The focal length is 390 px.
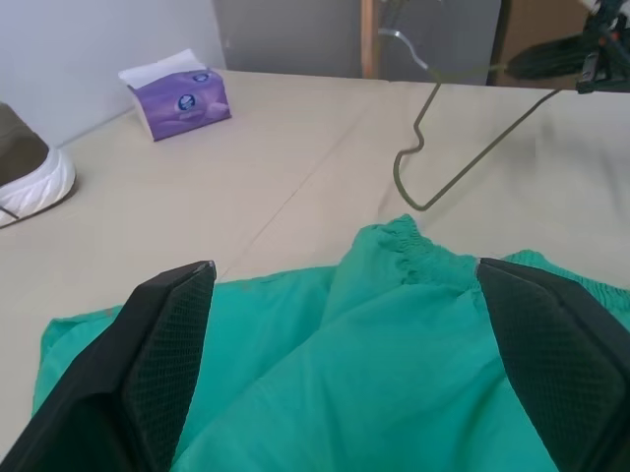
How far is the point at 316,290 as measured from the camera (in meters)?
0.272

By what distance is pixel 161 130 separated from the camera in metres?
0.556

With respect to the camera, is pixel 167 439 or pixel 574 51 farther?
pixel 574 51

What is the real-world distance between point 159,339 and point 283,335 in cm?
18.7

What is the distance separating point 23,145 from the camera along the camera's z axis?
0.416m

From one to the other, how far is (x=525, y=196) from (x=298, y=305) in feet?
0.814

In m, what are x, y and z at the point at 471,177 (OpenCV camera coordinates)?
(0.159, -0.063, 0.399)

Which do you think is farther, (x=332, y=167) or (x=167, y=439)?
(x=332, y=167)

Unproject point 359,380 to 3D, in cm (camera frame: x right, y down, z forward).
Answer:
(2.2, 7.3, 20.0)

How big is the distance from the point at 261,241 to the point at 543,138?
347mm

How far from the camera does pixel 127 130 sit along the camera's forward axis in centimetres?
61.0

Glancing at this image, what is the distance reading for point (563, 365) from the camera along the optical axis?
0.069 meters

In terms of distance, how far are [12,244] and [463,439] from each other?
446 millimetres

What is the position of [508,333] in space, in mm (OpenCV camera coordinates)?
(44, 22, 89)

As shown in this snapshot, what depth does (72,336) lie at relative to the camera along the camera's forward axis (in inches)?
10.76

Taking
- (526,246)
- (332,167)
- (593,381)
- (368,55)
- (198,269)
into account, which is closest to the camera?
(593,381)

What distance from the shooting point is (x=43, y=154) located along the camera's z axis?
0.438 metres

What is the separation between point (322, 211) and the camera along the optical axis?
384 mm

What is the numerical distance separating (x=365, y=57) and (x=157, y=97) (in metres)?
0.371

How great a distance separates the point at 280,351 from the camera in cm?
24.0

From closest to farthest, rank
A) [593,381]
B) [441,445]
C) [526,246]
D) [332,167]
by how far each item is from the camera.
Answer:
[593,381], [441,445], [526,246], [332,167]

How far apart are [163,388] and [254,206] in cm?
34.4

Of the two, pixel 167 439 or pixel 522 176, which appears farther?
pixel 522 176
